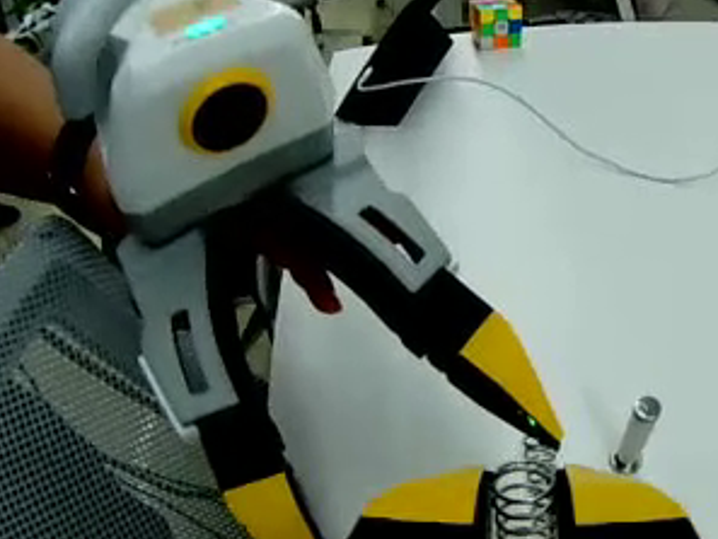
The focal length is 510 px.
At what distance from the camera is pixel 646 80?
469mm

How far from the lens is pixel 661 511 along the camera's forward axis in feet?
0.231

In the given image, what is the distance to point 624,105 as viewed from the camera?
1.440ft

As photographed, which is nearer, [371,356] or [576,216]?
[371,356]

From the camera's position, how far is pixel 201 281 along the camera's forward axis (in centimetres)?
15.7

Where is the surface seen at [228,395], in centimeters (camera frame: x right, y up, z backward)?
(-4.1, -3.7, -14.6)

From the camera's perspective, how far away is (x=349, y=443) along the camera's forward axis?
265 millimetres

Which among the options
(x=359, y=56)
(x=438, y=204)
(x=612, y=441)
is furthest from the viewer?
(x=359, y=56)

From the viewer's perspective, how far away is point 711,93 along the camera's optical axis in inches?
16.84

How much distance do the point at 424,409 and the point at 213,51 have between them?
21.1cm

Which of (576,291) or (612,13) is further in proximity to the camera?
(612,13)

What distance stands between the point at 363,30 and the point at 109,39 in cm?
310.4

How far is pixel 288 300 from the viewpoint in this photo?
351 millimetres

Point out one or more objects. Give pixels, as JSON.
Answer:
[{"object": "spring", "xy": [523, 530]}]

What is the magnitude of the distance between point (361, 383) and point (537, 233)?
0.533ft

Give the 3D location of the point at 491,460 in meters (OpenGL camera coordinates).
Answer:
(0.061, -0.097, -0.238)

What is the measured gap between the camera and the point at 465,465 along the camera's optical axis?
0.240m
